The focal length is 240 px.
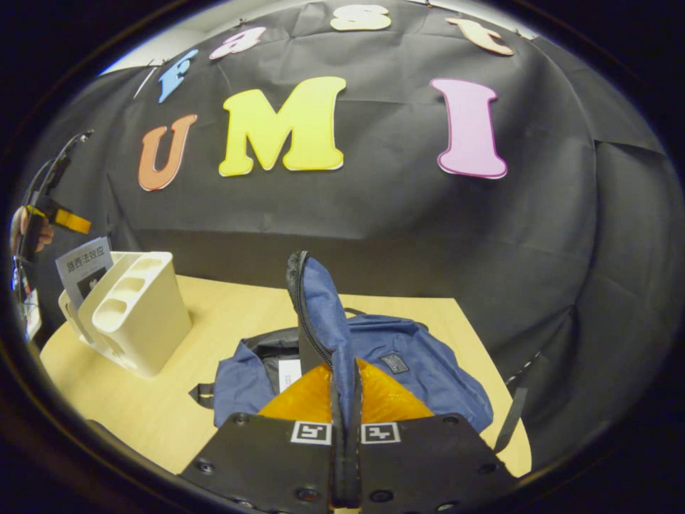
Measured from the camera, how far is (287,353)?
38.2 cm

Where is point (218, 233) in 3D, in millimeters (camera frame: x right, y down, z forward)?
(-363, -86, 621)

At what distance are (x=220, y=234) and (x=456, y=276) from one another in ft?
2.19

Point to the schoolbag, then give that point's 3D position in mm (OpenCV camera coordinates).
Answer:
(418, 364), at (121, 188, 318)

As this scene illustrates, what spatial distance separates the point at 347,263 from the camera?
59.4cm

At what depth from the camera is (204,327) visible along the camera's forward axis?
1.517 ft

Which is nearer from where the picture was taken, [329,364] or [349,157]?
[329,364]

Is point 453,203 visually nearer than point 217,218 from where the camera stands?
Yes

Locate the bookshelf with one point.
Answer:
(136,310)

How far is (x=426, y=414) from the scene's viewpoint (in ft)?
0.23

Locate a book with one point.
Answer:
(83,268)

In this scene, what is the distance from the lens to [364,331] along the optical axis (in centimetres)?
40.1

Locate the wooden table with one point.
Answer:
(125,400)

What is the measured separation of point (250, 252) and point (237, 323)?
0.23m

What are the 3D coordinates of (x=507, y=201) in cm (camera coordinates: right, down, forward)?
(38.1, -15.8, 43.4)

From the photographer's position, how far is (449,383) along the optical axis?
0.889 ft

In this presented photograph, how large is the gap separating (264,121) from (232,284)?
0.55 metres

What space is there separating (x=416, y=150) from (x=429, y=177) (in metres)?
0.07

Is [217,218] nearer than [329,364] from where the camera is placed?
No

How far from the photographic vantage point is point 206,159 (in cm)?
53.9

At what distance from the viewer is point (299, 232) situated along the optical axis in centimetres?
57.5
